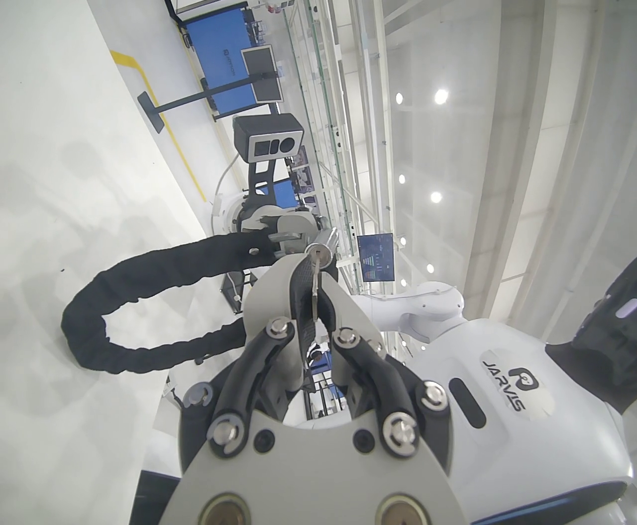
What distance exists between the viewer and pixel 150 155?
448 mm

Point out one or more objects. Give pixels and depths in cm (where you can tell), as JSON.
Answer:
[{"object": "keyhole", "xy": [317, 255]}, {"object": "key", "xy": [314, 306], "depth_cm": 11.5}]

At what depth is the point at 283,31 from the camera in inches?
152.84

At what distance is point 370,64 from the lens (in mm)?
4137

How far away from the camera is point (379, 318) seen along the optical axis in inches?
22.13

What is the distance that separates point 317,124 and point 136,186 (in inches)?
223.23

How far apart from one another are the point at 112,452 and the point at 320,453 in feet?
0.948

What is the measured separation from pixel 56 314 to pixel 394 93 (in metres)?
5.838

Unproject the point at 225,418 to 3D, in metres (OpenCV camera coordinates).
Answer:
(-0.024, 0.039, 0.063)

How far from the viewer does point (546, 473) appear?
23.0 cm

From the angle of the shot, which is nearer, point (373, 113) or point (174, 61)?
point (174, 61)

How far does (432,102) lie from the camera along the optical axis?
159.54 inches

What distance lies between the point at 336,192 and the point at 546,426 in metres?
6.084

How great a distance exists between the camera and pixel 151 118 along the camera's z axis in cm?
189.0

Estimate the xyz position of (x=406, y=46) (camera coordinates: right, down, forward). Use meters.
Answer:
(1.622, -4.023, 3.949)

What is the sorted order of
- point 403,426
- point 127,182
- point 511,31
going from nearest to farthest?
point 403,426
point 127,182
point 511,31

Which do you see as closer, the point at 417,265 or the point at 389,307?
the point at 389,307

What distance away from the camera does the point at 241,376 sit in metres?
0.075
